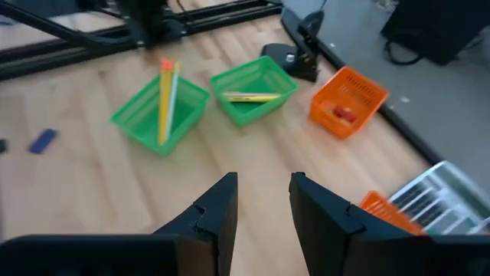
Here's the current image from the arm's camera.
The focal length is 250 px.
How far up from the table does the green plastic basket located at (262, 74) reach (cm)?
4.9 centimeters
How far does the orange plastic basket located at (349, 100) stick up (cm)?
4.9 centimeters
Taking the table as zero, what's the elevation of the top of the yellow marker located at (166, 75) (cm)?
7.0 centimeters
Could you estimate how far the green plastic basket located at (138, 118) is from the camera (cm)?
47.5 centimeters
